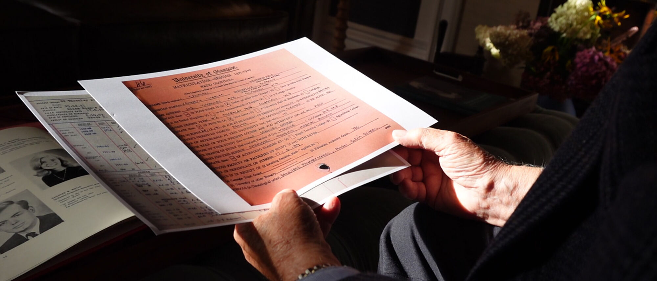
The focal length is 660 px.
What's the depth of the orange scanned document in this frame? Tell me briefly.
=> Roughly 653 millimeters.
To pick up the orange scanned document, how wide is it across? Tell me briefly.
=> roughly 154 millimeters
How far back from the lens is the printed table of records near column 126, row 165? Answer in a sentence.
=> Its depth is about 593 millimeters.
how far is it the orange scanned document near column 264, row 121 to the printed table of records near column 126, row 165
Tell me briefly.
=> roughly 139 millimeters
How long is the orange scanned document at its longest point? Tell me briefly.
=> 272 millimeters.
